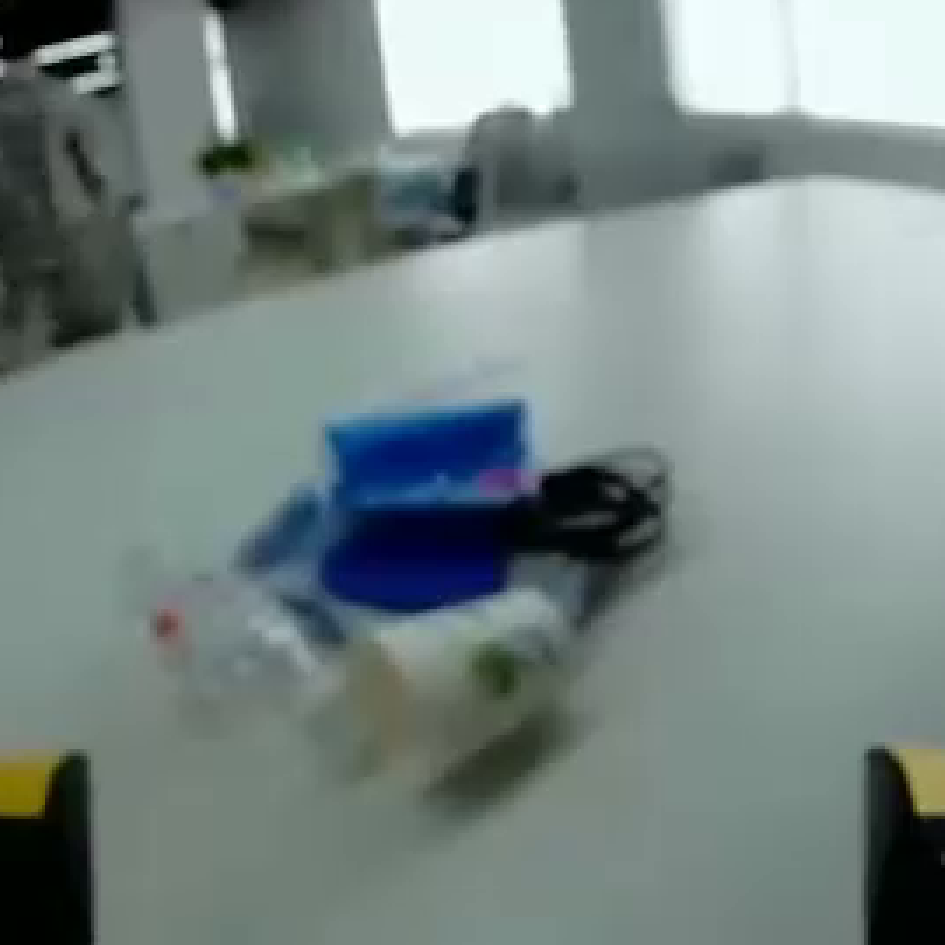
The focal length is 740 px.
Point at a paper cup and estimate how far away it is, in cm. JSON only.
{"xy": [449, 680], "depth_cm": 27.0}
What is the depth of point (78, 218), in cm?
228.9
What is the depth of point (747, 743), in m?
0.288
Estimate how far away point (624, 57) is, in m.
2.880
